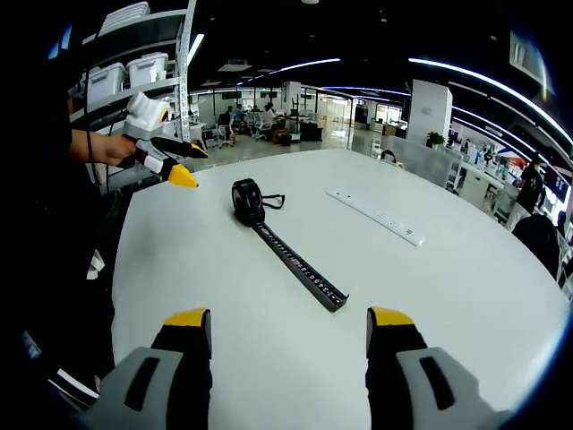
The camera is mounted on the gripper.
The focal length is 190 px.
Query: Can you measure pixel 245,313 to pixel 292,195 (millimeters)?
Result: ~357 millimeters
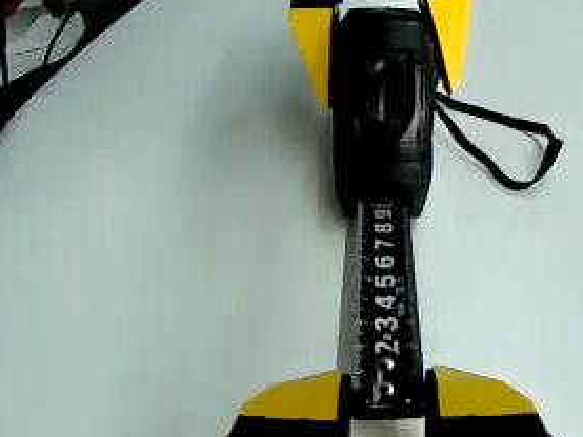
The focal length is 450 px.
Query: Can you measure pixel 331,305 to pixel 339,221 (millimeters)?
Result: ~49 millimeters
